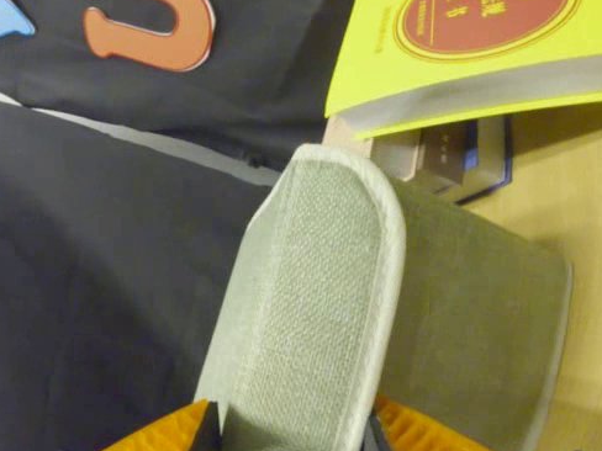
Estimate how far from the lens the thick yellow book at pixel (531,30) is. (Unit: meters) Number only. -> 0.18
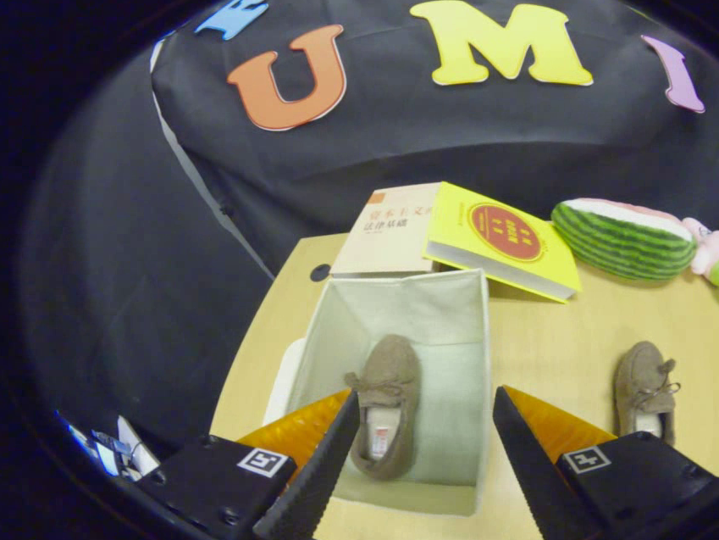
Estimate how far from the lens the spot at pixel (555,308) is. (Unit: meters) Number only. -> 0.35
